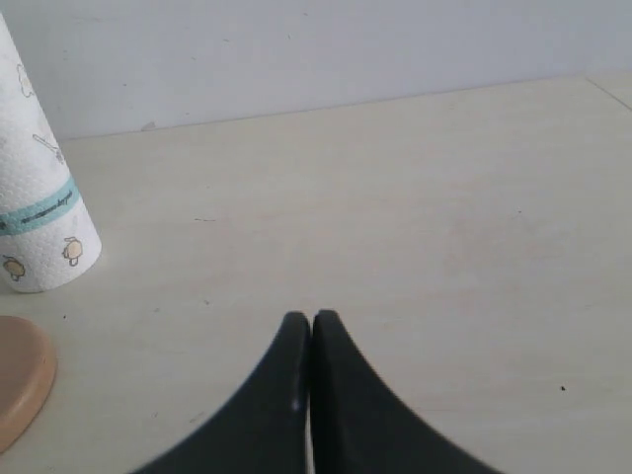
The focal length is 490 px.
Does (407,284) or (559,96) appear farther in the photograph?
(559,96)

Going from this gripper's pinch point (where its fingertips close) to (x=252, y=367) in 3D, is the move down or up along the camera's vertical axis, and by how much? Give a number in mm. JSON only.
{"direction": "down", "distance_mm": 68}

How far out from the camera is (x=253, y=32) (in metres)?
0.608

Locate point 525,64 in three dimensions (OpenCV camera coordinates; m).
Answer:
(0.279, -0.202, 0.649)

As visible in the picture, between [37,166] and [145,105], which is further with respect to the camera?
[145,105]

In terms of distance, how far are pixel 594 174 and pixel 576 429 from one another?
279 millimetres

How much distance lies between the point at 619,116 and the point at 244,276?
45.8 centimetres

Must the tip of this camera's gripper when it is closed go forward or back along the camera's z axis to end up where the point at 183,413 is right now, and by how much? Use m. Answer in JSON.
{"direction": "forward", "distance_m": 0.183}

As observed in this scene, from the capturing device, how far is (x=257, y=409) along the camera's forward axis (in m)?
0.075

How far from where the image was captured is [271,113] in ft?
2.202

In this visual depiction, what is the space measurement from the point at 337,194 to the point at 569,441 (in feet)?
0.953

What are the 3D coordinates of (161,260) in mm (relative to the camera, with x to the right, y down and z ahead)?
(-136, 38, 433)

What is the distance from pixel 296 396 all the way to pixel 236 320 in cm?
29.0

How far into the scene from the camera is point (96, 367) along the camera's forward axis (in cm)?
34.1

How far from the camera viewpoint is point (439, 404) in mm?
288

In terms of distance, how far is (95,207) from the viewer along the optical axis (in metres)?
0.521

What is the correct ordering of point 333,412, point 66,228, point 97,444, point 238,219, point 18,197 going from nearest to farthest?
1. point 333,412
2. point 97,444
3. point 18,197
4. point 66,228
5. point 238,219

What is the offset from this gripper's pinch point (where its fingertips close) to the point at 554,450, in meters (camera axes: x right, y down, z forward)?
(0.127, 0.091, 0.138)

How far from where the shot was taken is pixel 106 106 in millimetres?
655

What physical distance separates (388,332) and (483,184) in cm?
20.9

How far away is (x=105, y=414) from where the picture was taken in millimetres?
309

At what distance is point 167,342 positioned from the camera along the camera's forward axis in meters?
0.352

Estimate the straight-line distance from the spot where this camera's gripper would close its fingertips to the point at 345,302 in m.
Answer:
0.247

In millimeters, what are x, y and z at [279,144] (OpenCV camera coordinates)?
(-42, -89, 594)

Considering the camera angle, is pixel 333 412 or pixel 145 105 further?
pixel 145 105

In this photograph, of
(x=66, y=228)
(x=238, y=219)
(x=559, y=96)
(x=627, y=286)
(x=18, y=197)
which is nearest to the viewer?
(x=627, y=286)

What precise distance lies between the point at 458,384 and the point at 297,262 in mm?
163
